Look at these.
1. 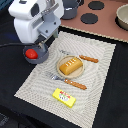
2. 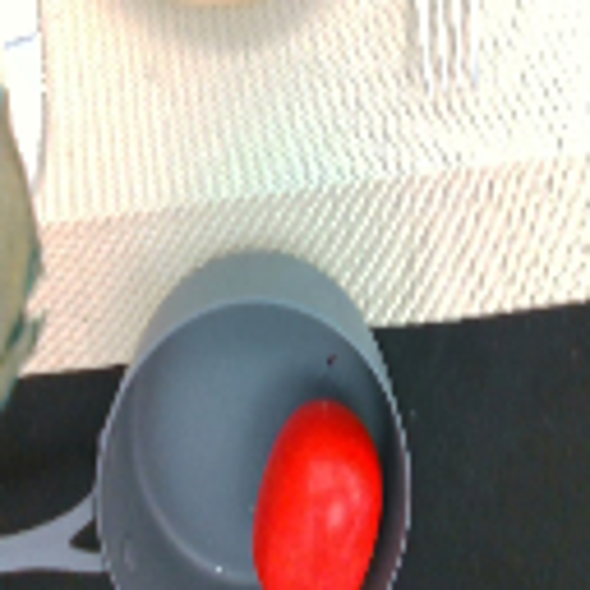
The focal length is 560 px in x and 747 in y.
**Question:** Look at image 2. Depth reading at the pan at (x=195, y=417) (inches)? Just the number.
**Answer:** 9.1

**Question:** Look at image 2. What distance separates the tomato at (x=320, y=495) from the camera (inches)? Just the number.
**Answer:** 8.2

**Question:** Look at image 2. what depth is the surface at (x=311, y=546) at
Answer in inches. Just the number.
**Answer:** 8.3

